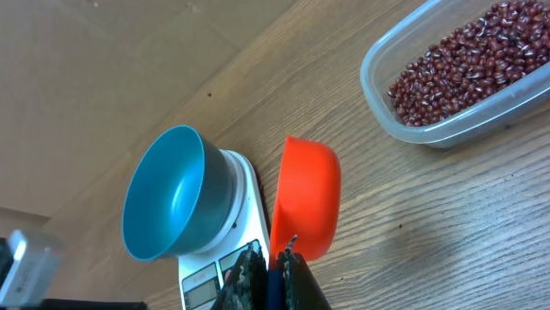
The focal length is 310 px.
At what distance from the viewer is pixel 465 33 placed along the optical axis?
0.27 m

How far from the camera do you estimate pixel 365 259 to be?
290mm

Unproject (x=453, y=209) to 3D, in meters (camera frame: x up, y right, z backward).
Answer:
(-0.046, 0.153, -0.257)

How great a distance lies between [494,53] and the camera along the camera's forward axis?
0.23m

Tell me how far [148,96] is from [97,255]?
350 millimetres

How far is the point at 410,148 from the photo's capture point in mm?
300

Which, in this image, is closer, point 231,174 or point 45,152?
point 231,174

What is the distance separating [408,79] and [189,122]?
0.43 m

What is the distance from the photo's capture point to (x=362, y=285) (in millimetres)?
283

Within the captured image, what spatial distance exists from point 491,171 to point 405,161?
0.07 m

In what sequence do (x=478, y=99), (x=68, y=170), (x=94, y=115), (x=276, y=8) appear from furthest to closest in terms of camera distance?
(x=68, y=170), (x=94, y=115), (x=276, y=8), (x=478, y=99)

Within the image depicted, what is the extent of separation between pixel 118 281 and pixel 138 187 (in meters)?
0.24

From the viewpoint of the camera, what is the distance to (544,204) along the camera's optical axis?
8.65 inches

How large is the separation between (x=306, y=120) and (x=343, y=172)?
99mm

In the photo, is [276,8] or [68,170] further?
[68,170]

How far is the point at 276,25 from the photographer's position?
53.3cm

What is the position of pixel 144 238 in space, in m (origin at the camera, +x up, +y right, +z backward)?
(-0.108, -0.168, -0.398)

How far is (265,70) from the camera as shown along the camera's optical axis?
0.51 meters

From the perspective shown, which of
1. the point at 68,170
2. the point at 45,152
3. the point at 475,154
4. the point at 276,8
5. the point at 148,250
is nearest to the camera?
the point at 475,154

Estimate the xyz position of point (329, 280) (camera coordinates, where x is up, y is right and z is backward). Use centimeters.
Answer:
(-12.5, 5.5, -30.5)

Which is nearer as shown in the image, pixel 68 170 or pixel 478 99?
pixel 478 99

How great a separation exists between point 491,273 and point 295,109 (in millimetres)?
285

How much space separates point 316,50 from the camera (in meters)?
0.44
